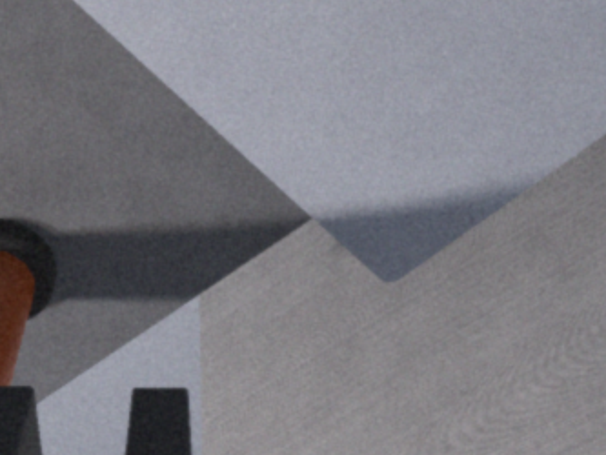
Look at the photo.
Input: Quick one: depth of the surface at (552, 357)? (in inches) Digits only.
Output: 32.3
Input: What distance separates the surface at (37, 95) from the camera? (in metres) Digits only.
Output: 0.530
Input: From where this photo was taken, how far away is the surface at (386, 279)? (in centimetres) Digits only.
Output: 65.4
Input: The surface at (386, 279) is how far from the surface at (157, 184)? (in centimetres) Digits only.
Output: 20.0
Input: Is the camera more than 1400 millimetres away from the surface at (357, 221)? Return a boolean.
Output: false
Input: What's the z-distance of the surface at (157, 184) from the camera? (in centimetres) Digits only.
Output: 58.1
